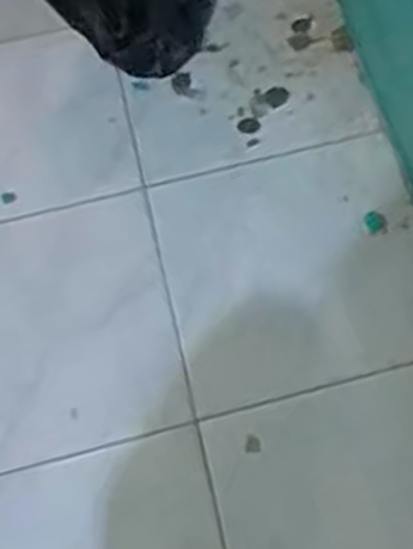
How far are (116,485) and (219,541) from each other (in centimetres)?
11.1

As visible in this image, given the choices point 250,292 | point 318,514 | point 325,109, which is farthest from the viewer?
point 325,109

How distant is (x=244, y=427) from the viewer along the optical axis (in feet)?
3.227

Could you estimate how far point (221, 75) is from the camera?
1.217 metres

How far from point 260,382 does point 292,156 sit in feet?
0.933

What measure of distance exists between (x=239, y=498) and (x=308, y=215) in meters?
0.318

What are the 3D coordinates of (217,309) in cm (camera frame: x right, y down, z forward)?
(1.2, 3.5, 105.8)

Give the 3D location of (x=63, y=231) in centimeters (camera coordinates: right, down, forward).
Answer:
(-15.6, -4.9, 113.2)

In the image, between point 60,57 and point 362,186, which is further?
point 60,57

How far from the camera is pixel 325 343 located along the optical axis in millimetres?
1020

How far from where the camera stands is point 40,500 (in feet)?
3.216

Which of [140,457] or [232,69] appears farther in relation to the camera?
[232,69]

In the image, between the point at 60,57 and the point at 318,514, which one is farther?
the point at 60,57

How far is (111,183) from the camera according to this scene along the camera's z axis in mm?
1150

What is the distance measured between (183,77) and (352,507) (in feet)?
1.816

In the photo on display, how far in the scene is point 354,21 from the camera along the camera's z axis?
48.76 inches

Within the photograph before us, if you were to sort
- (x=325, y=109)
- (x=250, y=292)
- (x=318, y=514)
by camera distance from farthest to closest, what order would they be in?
(x=325, y=109)
(x=250, y=292)
(x=318, y=514)

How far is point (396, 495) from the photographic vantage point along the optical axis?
93.8 centimetres

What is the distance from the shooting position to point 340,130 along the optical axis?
3.799 feet

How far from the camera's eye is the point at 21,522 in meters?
0.978

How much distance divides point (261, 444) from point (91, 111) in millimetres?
466

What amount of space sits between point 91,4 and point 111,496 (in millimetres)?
574

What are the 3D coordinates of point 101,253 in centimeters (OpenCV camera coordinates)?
(-11.2, -2.4, 110.6)
